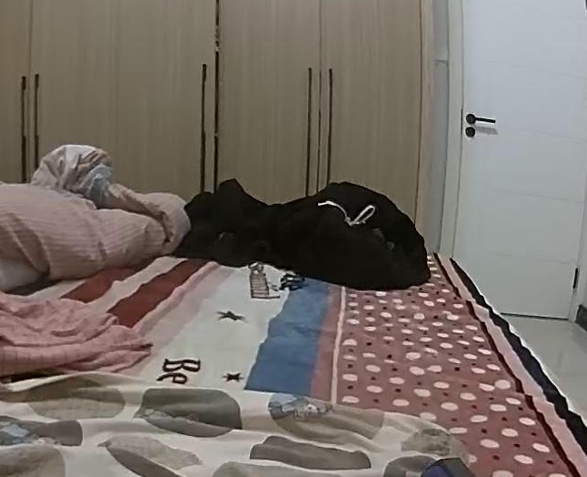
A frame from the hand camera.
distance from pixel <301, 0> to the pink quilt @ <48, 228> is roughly 1.55 metres
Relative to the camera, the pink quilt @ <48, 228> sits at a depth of 1.05 metres.
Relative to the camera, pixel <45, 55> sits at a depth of 2.23 metres.
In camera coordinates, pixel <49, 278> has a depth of 1.09 metres.
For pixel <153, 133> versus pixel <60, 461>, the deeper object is pixel <153, 133>.
